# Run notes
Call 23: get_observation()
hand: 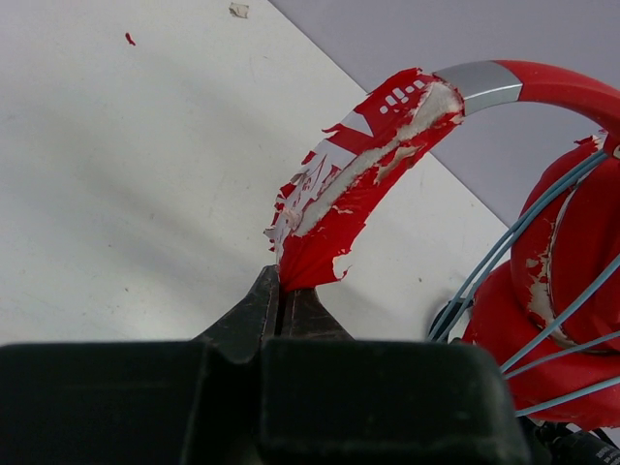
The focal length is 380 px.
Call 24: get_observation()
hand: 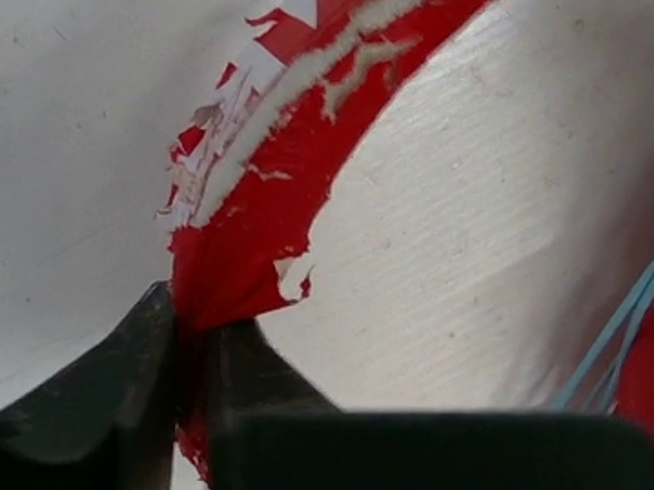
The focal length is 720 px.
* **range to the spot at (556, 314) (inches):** 7.9
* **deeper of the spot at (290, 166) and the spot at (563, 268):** spot at (563, 268)
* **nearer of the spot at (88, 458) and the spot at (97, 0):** spot at (88, 458)
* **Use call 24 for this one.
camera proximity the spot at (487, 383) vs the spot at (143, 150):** spot at (143, 150)
